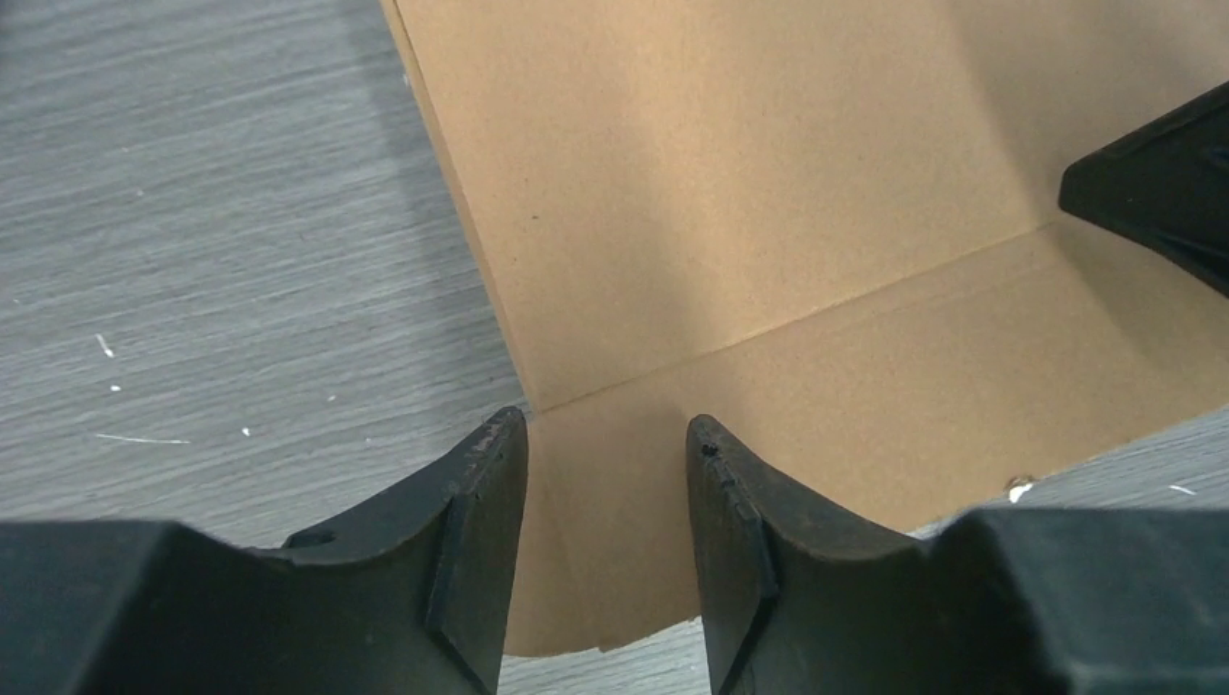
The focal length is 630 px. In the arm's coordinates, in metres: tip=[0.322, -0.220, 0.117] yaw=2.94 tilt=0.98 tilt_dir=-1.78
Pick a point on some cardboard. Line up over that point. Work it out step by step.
Cardboard: pixel (783, 254)
Spot straight below the gripper: (603, 425)
Gap right in the picture: about 0.050 m
Gap up in the picture: about 0.047 m
Picture right, in the arm's axes = (cos(yaw), sin(yaw)) = (cos(2.94), sin(2.94)) = (-0.980, 0.200)
Picture up, in the arm's axes = (-sin(yaw), cos(yaw)) = (-0.200, -0.980)
Move = gap right * picture right + gap up * picture up = 0.050 * (-0.980, 0.200) + 0.047 * (-0.200, -0.980) = (-0.058, -0.036) m
Goal = tip + move = (0.322, -0.220) + (-0.058, -0.036) = (0.264, -0.256) m
Length of the move = sqrt((-0.058)^2 + (-0.036)^2) = 0.068 m
Lined up before the move (within 0.02 m)? 0.068 >= 0.02, so no
